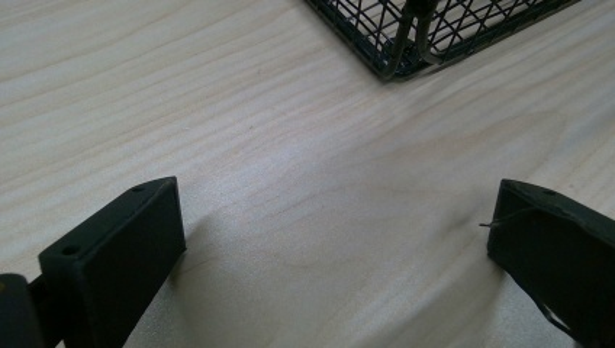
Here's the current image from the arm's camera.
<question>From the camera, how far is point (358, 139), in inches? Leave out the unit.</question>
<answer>4.5</answer>
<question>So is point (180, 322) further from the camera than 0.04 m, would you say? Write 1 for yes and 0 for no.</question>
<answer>1</answer>
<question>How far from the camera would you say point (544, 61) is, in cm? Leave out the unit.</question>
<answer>13.1</answer>
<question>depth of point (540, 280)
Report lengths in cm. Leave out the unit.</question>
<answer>7.0</answer>
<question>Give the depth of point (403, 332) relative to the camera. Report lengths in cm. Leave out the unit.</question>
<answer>8.8</answer>
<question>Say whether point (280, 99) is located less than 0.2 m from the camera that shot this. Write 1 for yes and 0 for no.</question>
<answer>1</answer>
